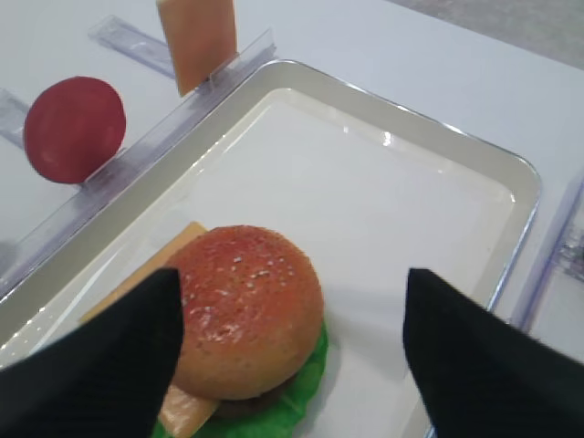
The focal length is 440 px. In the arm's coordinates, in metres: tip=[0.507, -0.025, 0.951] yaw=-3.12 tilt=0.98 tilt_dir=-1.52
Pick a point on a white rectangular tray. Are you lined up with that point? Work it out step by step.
White rectangular tray: at (510, 178)
Where the gripper would land if it went straight down: (303, 404)
Gap right in the picture ≈ 0.162 m
Gap up in the picture ≈ 0.164 m
Picture right, in the arm's axes = (cos(yaw), sin(yaw)) = (cos(-3.12), sin(-3.12)) = (-1.000, -0.022)
Picture up, in the arm's axes = (-sin(yaw), cos(yaw)) = (0.022, -1.000)
Move = gap right × picture right + gap up × picture up = 0.162 × (-1.000, -0.022) + 0.164 × (0.022, -1.000) = (-0.158, -0.168) m
Goal = tip + move = (0.507, -0.025) + (-0.158, -0.168) = (0.349, -0.193) m
Length of the move = √((-0.158)² + (-0.168)²) = 0.231 m
Lined up (within 0.02 m)? 0.231 ≥ 0.02, so no
